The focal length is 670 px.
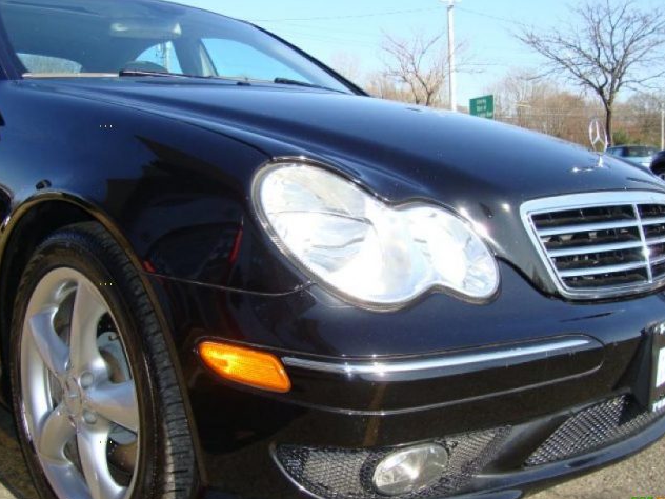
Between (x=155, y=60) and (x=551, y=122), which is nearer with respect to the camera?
(x=155, y=60)

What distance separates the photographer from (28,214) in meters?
1.68

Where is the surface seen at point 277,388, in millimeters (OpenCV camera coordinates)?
(-101, 255, 1229)

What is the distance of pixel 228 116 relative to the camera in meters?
1.68

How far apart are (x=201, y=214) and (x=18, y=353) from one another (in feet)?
2.63

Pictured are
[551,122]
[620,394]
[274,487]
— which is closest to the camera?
[274,487]

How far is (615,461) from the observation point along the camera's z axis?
156cm

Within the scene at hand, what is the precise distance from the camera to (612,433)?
159 cm

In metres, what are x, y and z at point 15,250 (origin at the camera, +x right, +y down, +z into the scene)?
(-0.84, 0.00, 1.75)

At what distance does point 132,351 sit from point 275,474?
15.4 inches

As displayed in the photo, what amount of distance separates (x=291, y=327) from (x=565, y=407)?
627 millimetres

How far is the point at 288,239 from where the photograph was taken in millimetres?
1275

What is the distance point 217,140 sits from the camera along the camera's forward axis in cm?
142

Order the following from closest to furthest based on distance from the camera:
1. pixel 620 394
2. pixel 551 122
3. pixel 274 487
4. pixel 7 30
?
pixel 274 487
pixel 620 394
pixel 7 30
pixel 551 122

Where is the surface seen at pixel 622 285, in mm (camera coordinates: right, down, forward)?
(679, 84, 1597)

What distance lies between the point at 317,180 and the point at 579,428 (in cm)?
80

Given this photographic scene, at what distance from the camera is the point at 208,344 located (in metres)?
1.27

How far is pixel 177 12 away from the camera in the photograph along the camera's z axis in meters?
2.93

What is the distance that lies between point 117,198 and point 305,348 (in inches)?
21.8

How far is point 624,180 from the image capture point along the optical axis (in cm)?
183

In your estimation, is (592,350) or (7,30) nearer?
(592,350)

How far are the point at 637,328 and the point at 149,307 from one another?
106 centimetres

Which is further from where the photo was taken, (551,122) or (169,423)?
(551,122)
